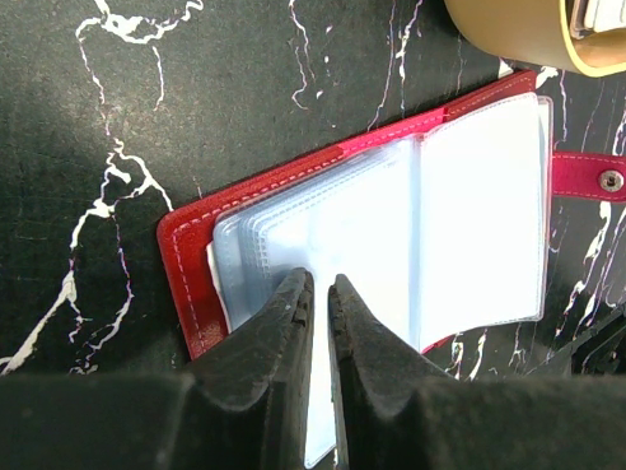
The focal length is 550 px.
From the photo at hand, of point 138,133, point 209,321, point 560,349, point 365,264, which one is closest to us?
point 138,133

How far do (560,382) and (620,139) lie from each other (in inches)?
12.59

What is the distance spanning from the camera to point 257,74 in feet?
0.432

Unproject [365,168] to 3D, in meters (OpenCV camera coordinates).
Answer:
(0.015, -0.019, 0.156)

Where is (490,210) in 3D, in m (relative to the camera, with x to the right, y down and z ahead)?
(0.065, -0.009, 0.199)

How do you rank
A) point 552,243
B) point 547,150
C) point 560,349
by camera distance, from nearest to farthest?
1. point 547,150
2. point 552,243
3. point 560,349

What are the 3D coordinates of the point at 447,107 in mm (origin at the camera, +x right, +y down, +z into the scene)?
(45, -42, 180)

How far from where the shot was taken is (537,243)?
21.2cm

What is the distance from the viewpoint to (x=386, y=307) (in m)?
0.185

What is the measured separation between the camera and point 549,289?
31.6 cm

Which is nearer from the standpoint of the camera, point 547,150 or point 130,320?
point 130,320

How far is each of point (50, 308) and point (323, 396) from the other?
9.2cm

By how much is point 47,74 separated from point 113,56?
0.043 feet

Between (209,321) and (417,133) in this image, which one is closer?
(209,321)

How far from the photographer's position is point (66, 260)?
0.119m

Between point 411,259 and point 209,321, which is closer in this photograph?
point 209,321

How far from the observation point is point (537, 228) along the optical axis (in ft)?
0.685

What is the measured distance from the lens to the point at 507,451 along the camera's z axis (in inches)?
1.22

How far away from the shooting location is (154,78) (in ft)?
0.379

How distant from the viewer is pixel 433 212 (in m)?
0.187

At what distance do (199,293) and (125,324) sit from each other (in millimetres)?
19

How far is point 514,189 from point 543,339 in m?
0.181
